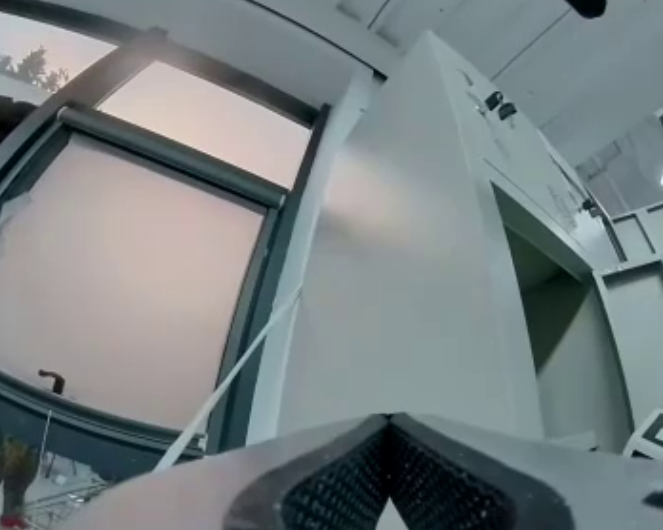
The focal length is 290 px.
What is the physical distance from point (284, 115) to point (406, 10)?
33.16 inches

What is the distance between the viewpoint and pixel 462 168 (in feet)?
0.729

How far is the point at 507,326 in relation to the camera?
0.142 metres

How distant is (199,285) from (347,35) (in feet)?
4.436

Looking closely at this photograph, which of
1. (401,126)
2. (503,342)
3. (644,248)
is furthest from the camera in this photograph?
(644,248)

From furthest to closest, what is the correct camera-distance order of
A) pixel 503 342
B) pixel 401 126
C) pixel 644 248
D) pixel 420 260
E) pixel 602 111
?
pixel 602 111
pixel 644 248
pixel 401 126
pixel 420 260
pixel 503 342

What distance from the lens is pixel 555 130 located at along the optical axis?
140.3 centimetres

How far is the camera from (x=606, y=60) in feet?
3.303

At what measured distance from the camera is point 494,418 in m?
0.120

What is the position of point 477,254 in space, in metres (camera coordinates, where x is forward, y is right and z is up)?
(0.174, 0.096, 0.008)

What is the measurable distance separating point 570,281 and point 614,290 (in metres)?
0.071

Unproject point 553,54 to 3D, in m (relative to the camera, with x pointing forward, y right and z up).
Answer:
(1.122, 1.194, 1.228)

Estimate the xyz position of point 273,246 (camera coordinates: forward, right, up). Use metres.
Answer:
(0.941, -0.189, 0.059)

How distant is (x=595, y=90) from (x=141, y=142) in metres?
2.339

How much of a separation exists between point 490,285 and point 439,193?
0.115 m

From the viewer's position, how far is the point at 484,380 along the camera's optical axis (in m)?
0.135

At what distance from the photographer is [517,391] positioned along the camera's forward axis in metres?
0.121

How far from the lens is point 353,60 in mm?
1253

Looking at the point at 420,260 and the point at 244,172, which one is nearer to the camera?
the point at 420,260

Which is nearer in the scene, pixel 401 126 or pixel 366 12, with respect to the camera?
pixel 401 126

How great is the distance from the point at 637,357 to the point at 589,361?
0.064 m

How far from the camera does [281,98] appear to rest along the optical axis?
1391mm

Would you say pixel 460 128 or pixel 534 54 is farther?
pixel 534 54
